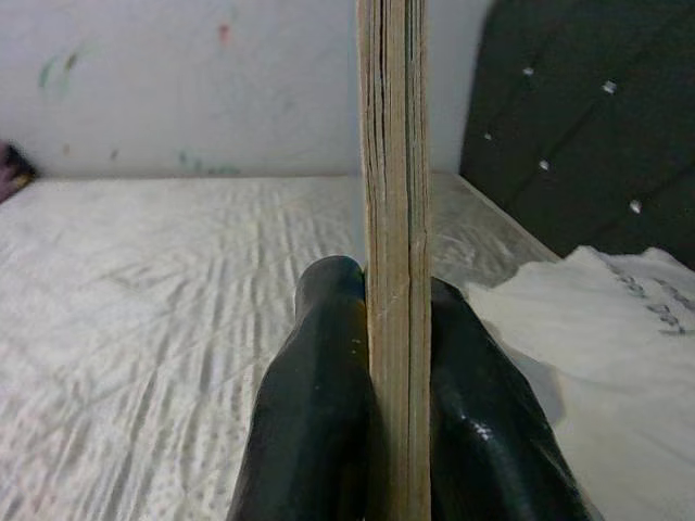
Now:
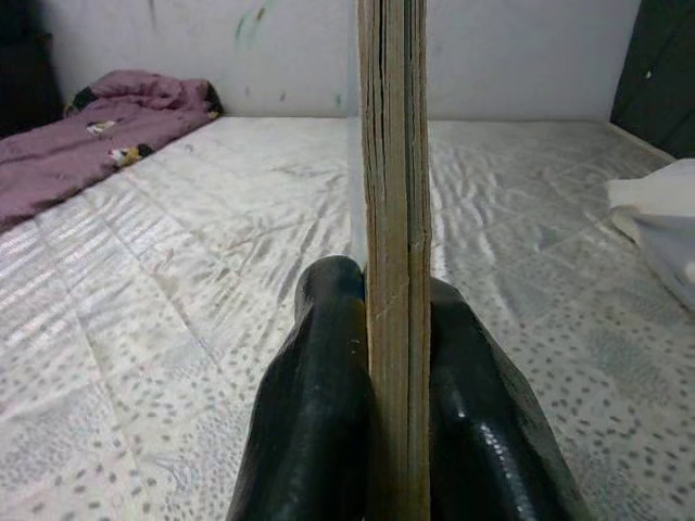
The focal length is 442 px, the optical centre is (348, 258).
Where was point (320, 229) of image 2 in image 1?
[159, 387]
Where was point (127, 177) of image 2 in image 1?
out of view
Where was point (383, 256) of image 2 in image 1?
moved
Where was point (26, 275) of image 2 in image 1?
out of view
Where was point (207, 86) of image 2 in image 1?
[7, 147]
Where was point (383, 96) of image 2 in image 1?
moved
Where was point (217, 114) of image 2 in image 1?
[27, 179]
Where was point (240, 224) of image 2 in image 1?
[49, 391]
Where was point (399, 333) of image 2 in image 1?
moved
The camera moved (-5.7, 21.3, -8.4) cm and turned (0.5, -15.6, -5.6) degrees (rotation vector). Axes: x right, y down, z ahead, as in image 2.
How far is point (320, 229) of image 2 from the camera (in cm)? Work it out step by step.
Same point in image 1: (159, 387)
Lens distortion: small
Without the rotation = (159, 387) rotated by (-0.5, 15.6, 5.6) degrees = (278, 369)
Parallax in y = 369 - 229 = 140 px
Pixels from centre = 369 - 258 = 111 px
Depth = (focal length * move down - pixels from centre * move ahead) / parallax = (442 * 21.3 - 111 * (-8.4)) / 140 = (9414.6 - (-932.4)) / 140 = 10347 / 140 = 73.9 cm
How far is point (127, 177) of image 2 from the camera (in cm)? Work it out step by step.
Same point in image 1: out of view, so can't triangulate
Depth by eye ~ 99.4 cm
